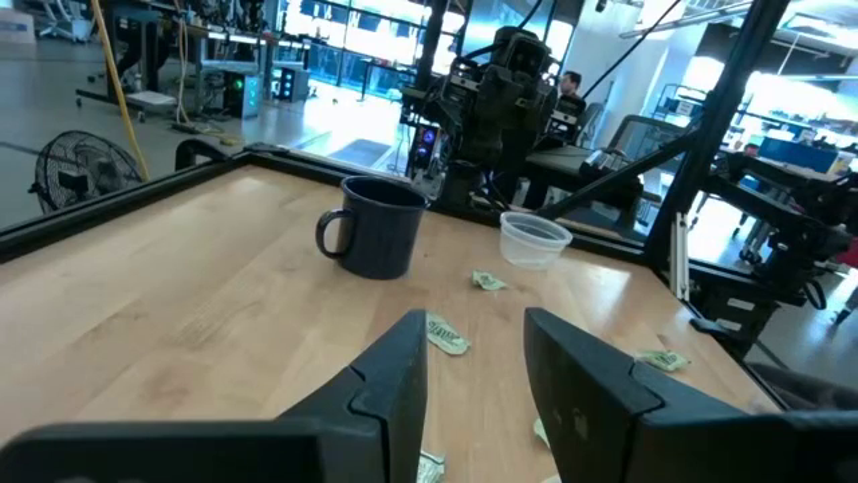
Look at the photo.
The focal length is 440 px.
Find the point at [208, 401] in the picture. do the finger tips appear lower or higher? higher
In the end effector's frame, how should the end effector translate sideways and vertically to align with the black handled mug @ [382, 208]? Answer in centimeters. left by 6.4 centimeters; down by 6.3 centimeters
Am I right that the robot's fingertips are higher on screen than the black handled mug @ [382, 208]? no
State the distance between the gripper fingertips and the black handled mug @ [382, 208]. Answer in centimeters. about 35.7 centimeters
